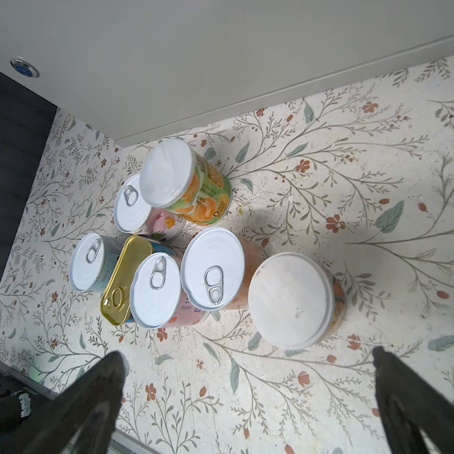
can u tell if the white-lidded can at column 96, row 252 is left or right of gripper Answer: Left, as far as I can tell.
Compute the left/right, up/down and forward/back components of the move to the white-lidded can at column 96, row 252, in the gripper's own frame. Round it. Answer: Move 20 cm to the left, 10 cm down and 23 cm forward.
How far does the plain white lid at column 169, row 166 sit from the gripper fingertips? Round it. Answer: 23 cm, roughly.
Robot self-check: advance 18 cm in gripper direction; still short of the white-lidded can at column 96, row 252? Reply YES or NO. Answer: YES
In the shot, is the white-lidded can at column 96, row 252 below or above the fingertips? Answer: The white-lidded can at column 96, row 252 appears above the fingertips in the shot.
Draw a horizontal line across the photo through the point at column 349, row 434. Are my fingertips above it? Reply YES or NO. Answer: YES.
